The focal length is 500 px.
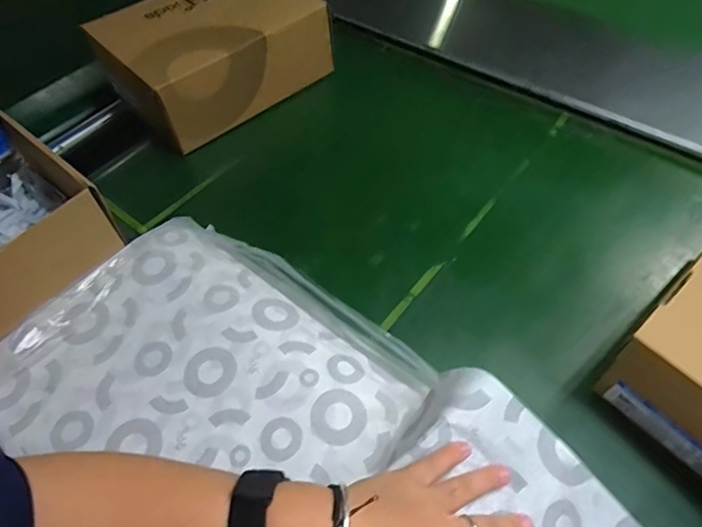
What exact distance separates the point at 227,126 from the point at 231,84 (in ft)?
0.21

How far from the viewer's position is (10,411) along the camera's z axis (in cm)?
43.5

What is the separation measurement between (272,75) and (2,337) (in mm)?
464

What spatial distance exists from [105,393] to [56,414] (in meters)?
0.04

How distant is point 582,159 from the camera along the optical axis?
2.180 ft

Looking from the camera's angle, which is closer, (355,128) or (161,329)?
(161,329)

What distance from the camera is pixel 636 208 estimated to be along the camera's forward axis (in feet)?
1.99

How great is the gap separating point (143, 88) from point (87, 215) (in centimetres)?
28.8

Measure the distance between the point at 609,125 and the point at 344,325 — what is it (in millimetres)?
474

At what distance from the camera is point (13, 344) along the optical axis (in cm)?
45.7

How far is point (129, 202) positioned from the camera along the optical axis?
685 millimetres

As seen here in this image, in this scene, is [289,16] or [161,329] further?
[289,16]

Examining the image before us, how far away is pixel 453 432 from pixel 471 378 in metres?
0.04

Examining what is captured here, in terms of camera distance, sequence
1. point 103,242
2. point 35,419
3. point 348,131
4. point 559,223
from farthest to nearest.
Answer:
point 348,131 → point 559,223 → point 103,242 → point 35,419

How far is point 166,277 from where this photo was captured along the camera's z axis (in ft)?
1.71

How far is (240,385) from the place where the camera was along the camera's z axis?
0.46 m

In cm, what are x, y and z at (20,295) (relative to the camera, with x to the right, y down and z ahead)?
(-30.4, 2.9, 45.4)

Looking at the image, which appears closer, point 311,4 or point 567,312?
point 567,312

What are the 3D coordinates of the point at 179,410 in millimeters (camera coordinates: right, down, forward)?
(-153, 130, 449)

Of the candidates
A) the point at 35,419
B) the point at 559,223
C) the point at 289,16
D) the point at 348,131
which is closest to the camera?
the point at 35,419

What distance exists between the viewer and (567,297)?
0.55 m

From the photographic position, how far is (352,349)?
505 mm

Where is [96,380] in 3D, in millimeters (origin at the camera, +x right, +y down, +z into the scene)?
(-232, 105, 456)
